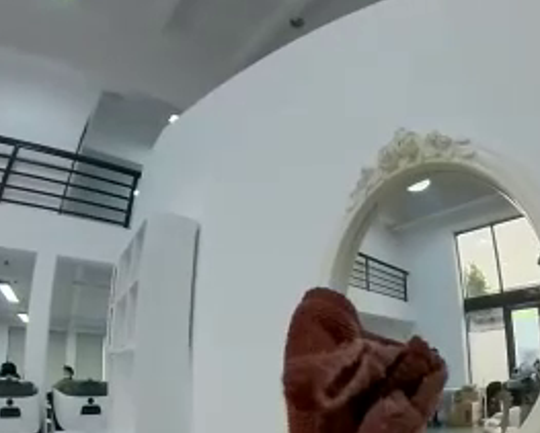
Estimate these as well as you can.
Query: which of the surface at (79, 218) and the surface at (311, 234) does the camera see from farther away
Result: the surface at (79, 218)
Query: Tell me the distance from the viewpoint to the surface at (204, 347).
Result: approximately 120.0 cm
Query: From where the camera is, is the surface at (278, 267) the more distant one compared to the surface at (481, 93)?
Result: yes
